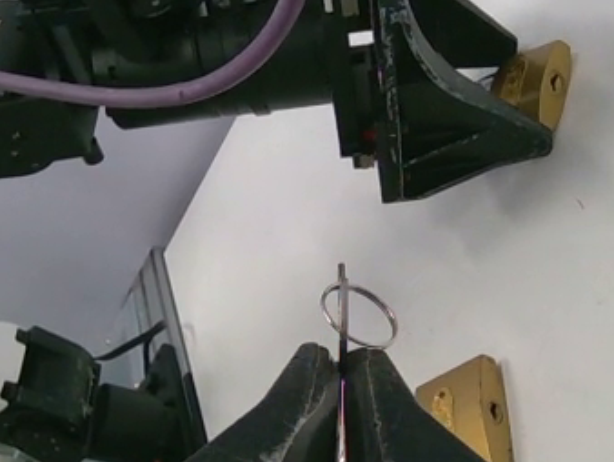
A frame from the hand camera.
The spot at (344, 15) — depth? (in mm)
291 mm
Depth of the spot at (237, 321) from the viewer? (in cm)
57.9 cm
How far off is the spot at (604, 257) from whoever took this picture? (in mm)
292 mm
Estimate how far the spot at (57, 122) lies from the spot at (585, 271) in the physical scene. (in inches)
9.4 in
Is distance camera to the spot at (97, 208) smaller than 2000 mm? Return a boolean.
True
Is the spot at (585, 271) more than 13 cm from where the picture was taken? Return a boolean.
True
